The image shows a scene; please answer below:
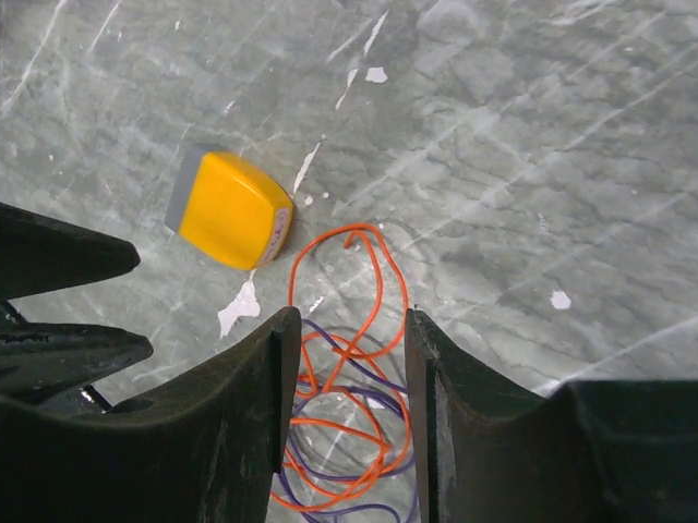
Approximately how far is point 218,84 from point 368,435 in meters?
0.177

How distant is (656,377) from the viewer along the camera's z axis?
0.554 ft

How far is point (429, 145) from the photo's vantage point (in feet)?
0.600

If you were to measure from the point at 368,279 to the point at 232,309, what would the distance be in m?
0.079

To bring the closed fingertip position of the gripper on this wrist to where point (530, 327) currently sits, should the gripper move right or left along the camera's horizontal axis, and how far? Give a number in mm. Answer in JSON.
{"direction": "right", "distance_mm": 69}

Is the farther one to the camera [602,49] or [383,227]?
[383,227]

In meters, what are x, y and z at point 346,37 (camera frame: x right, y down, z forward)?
(-0.001, -0.090, 0.189)

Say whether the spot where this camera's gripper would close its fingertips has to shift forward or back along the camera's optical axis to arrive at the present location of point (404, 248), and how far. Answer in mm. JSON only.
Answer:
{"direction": "forward", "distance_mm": 47}

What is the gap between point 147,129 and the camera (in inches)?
9.64

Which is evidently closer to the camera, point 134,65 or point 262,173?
point 262,173

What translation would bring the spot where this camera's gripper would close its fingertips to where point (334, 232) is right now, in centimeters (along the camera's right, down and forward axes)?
(-0.7, -3.1, 5.8)

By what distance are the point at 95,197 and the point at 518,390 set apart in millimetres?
266

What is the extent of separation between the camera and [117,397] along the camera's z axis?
0.302 m

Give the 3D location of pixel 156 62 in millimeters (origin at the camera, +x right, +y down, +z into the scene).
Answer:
(-94, -97, 234)

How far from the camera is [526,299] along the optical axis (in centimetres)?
17.8

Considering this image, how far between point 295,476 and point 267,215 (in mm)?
141

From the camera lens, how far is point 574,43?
0.507 feet

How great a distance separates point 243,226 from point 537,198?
4.70 inches

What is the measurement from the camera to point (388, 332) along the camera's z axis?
0.680ft

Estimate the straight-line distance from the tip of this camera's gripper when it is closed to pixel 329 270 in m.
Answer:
0.067

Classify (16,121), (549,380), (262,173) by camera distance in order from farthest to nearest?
(16,121) > (262,173) > (549,380)

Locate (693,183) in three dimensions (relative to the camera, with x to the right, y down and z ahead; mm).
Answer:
(112, -25, 147)

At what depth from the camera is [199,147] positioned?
0.682ft

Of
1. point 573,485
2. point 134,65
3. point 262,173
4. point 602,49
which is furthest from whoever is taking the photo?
point 134,65

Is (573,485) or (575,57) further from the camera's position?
(575,57)

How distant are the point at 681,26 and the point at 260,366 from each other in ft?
0.524

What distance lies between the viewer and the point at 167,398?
77 millimetres
